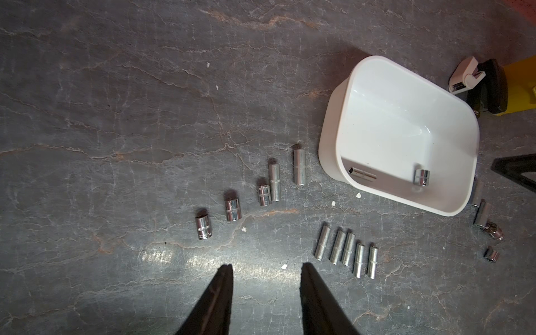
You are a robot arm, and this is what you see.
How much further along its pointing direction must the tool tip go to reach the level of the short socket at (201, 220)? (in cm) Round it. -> 11
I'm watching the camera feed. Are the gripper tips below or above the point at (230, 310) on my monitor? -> above
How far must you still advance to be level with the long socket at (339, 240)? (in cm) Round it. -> 15
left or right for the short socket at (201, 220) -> left
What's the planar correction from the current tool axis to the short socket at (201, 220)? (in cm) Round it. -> left 8, then down 7
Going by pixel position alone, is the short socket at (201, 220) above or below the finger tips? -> above
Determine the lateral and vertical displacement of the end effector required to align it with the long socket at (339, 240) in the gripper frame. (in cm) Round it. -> right 11, then down 14
